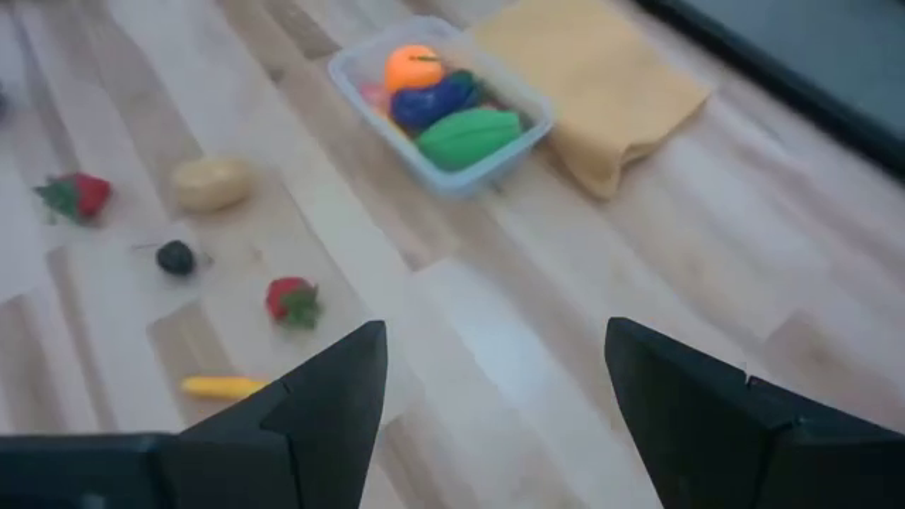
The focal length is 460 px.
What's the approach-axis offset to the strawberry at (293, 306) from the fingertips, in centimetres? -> About 17.9cm along the axis.
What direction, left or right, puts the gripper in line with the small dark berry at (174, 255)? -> Left, that's it.
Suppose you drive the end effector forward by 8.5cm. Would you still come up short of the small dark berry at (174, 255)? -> yes
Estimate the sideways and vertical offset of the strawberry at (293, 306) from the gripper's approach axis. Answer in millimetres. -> The gripper should go 118mm left and 82mm down.
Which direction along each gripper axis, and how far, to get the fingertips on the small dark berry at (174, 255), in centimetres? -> Move 21.1cm left, 5.7cm down and 21.1cm forward.
